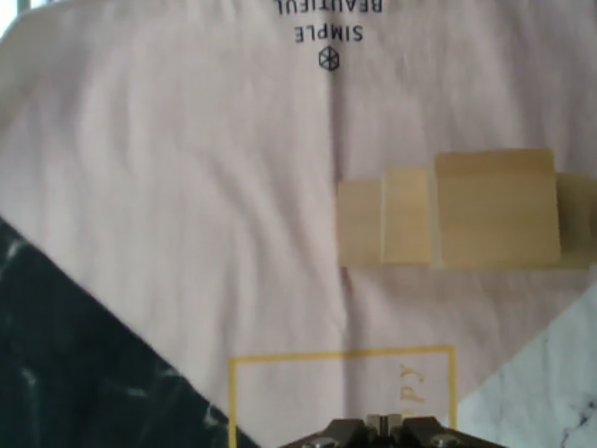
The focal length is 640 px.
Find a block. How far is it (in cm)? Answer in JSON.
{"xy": [406, 186], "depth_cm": 37.8}
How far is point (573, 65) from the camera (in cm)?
49.7
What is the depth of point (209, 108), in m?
0.488
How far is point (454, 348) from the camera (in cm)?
49.2
